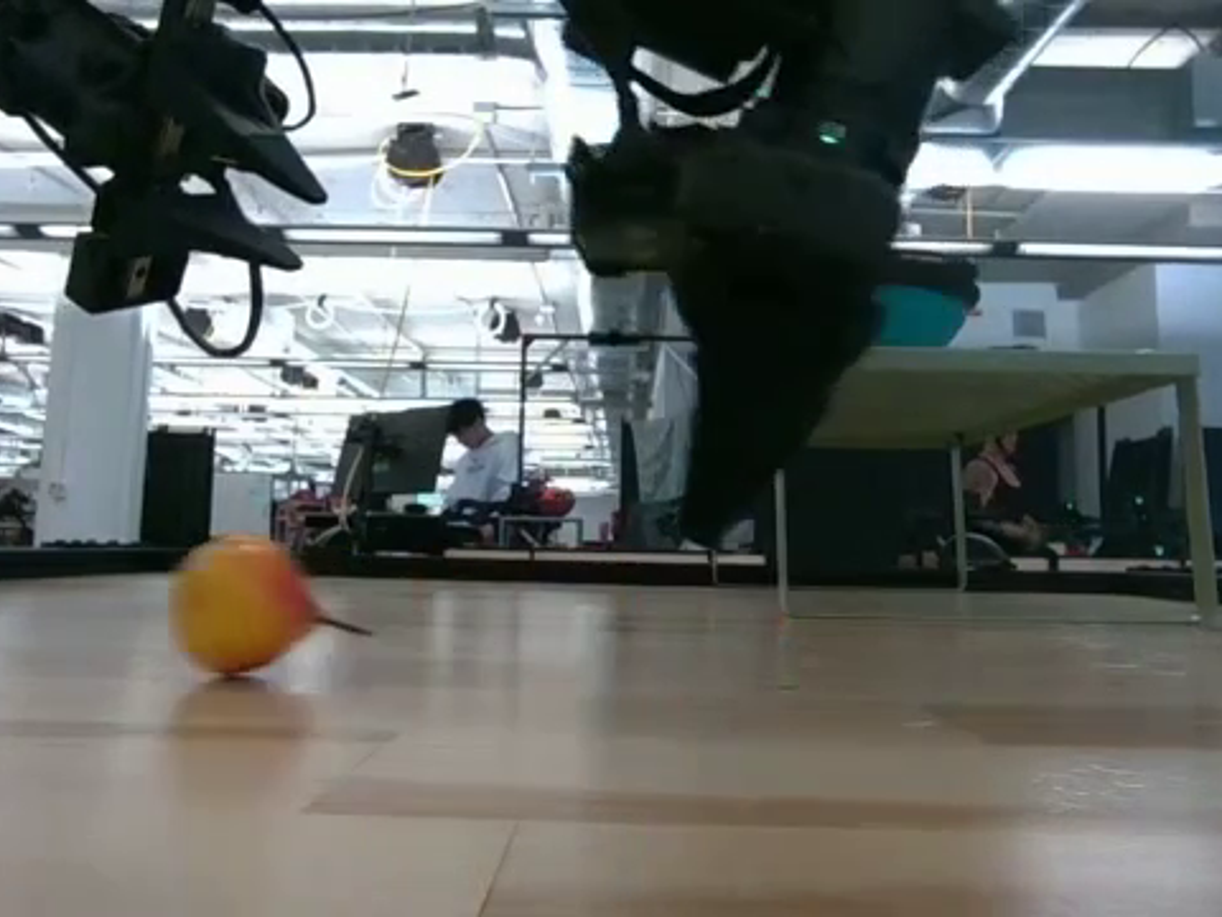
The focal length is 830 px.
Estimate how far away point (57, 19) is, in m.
0.354
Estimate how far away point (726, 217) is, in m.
0.201
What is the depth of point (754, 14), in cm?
27.8
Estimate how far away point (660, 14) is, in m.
0.274
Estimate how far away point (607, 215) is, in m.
0.279
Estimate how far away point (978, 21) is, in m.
0.289
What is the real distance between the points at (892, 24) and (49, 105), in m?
0.346
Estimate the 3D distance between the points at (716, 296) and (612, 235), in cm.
7.2
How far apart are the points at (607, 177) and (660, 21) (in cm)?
6.1
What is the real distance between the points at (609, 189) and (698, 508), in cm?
10.7
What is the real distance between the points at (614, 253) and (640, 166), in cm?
5.0
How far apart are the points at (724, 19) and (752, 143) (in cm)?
9.6
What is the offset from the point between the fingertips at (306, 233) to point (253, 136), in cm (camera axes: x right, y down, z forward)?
-1.5, -3.5, -2.0
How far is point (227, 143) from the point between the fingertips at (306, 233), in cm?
4.6
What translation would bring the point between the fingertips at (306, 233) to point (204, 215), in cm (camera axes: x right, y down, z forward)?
-4.9, -1.0, 0.7
